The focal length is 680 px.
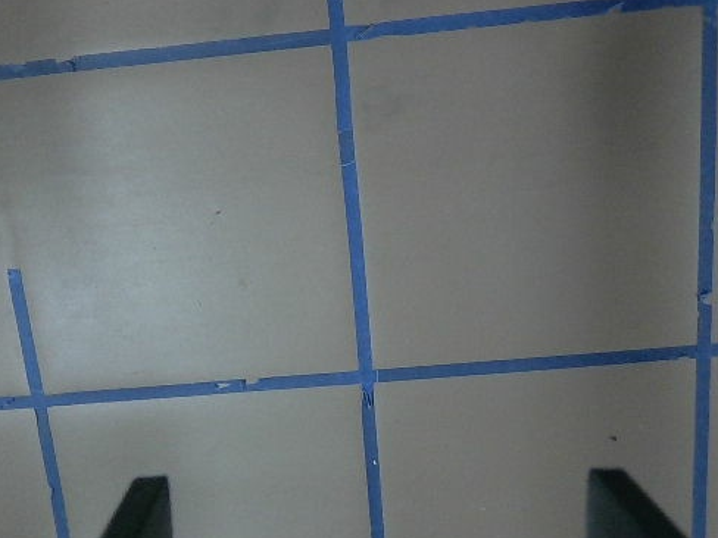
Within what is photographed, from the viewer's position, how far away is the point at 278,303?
0.487 meters

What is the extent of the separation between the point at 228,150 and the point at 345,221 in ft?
0.305

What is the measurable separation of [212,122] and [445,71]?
0.158 m

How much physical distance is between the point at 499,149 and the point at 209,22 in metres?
0.209

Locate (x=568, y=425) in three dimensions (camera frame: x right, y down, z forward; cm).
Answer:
(15.2, 11.4, 51.2)

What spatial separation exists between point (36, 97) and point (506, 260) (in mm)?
341

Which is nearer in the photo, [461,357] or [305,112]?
[305,112]

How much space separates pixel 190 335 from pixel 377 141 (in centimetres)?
19.3

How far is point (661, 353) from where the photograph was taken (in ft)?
1.634

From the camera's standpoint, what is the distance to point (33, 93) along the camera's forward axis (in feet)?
1.472

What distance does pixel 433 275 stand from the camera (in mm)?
483

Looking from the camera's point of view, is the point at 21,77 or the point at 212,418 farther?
the point at 212,418

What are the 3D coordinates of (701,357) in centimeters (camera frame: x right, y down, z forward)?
(24.1, 6.3, 49.9)

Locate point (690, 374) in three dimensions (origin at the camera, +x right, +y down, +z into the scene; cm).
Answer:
(23.5, 7.4, 50.2)

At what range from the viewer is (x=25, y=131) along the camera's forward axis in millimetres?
455

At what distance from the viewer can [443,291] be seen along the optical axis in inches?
19.12

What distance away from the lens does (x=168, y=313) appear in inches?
19.25

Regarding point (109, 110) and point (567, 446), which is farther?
point (567, 446)

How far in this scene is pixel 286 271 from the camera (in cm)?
48.1

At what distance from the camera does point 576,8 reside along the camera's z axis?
438 millimetres

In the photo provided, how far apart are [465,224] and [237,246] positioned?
15.9cm
